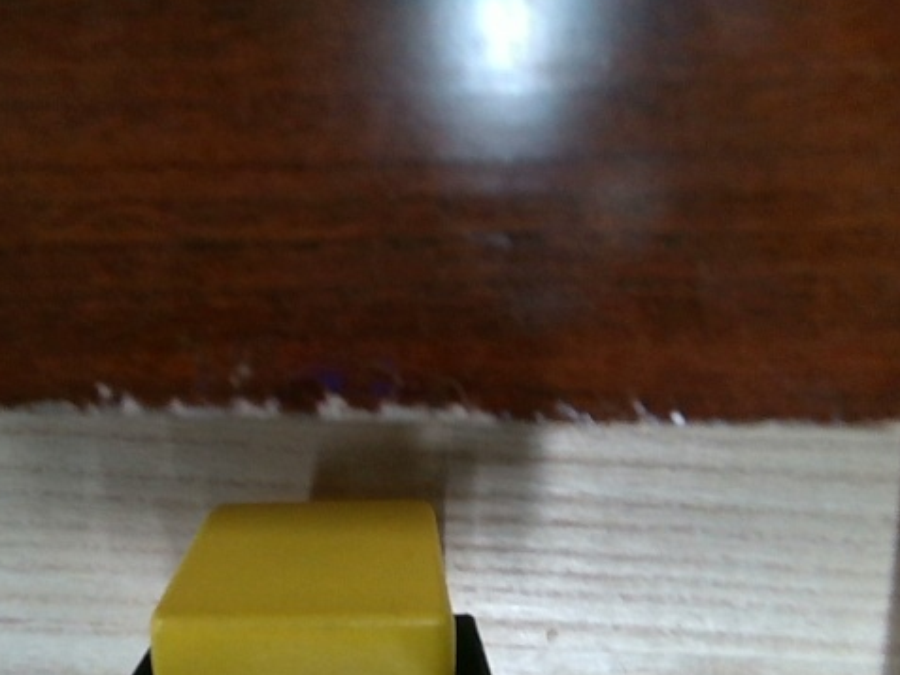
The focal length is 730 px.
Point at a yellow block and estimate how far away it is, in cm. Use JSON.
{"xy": [306, 626], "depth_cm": 12.0}
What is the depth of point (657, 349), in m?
0.092
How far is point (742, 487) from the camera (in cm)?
17.7
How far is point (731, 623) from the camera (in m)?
0.179
